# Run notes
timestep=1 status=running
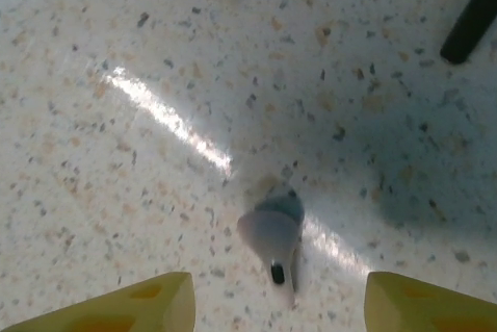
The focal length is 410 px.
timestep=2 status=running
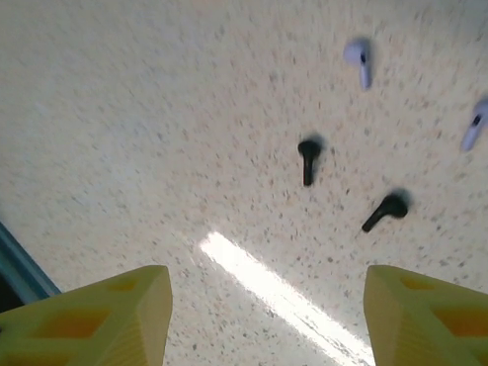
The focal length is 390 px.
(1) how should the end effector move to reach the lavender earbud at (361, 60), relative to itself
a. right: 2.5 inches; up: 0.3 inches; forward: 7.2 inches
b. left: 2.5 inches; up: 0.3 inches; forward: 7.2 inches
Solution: a
